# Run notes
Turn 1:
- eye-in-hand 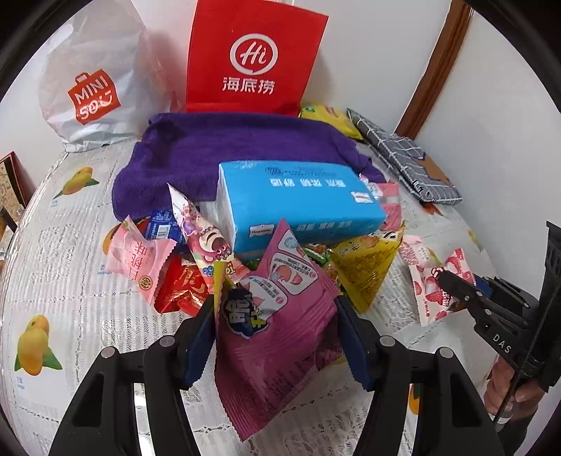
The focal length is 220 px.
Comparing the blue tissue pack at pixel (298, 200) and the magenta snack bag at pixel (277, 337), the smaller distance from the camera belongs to the magenta snack bag.
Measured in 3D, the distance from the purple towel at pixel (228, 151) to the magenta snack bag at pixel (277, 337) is 288 millimeters.
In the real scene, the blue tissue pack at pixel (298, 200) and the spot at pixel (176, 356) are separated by 142 millimeters, point to point.
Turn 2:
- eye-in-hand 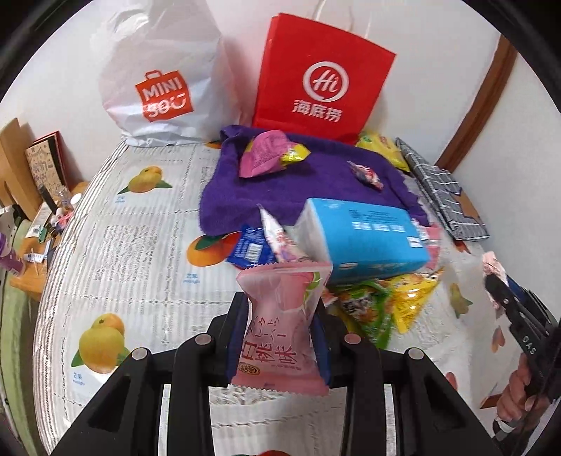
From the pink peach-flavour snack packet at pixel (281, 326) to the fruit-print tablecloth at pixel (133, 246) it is 207 millimeters.
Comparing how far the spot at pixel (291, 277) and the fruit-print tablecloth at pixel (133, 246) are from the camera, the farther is the fruit-print tablecloth at pixel (133, 246).
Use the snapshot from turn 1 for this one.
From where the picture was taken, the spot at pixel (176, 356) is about 67 millimeters away.
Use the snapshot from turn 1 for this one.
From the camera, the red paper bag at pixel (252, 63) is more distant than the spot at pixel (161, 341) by 207 millimeters.
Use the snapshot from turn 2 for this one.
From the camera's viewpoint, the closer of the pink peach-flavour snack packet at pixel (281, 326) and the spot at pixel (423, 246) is the pink peach-flavour snack packet at pixel (281, 326).
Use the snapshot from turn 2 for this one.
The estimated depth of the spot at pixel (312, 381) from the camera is 87 millimeters.
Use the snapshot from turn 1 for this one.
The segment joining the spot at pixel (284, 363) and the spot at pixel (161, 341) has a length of 55 millimeters.
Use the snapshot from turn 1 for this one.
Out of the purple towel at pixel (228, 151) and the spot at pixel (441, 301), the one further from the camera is the purple towel at pixel (228, 151).
